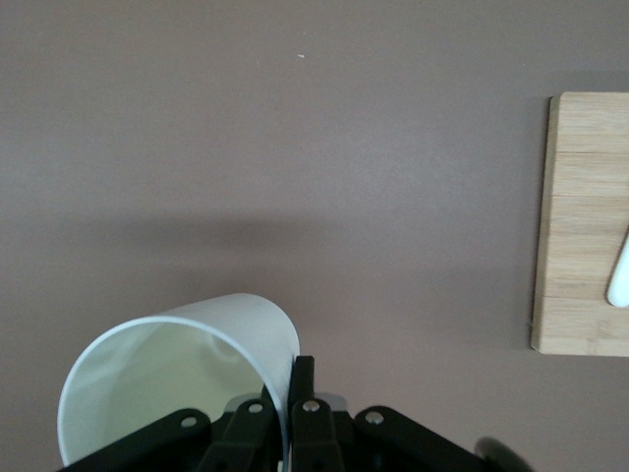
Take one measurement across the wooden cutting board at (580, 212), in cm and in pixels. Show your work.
True span ≈ 23.6 cm
Edges: (580, 92), (580, 354)
Apparent span = 354 − 92 = 262 px
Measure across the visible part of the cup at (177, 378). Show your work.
True span ≈ 7.6 cm
Edges: (66, 379), (289, 378)
Apparent span = √((289 − 66)² + (379 − 378)²) = 223 px
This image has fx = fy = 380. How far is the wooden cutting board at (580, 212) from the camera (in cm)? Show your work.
Depth = focal length × true span ÷ apparent span = 380 × 23.6 ÷ 262 = 34.2 cm
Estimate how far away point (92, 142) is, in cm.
35.1
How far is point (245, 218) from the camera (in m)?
0.356
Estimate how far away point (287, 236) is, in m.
0.357
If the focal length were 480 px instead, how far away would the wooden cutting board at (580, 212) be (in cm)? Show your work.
Depth = focal length × true span ÷ apparent span = 480 × 23.6 ÷ 262 = 43.2 cm
